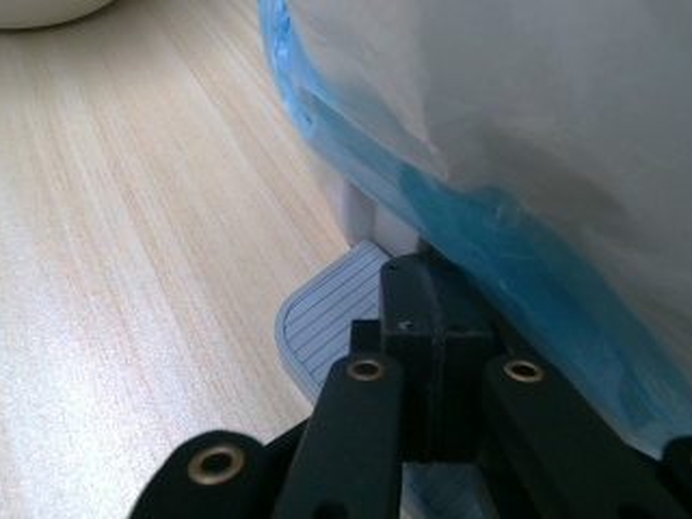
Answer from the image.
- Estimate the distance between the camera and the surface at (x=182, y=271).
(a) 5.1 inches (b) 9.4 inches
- a
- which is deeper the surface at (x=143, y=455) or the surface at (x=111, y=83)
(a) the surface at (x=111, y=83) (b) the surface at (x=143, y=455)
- a
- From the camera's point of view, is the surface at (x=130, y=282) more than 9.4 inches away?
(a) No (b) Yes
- a
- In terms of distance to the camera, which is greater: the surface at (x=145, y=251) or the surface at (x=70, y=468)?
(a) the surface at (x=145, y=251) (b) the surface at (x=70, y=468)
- a
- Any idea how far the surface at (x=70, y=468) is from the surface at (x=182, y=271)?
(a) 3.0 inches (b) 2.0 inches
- b
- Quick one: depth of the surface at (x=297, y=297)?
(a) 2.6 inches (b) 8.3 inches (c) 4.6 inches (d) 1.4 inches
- c
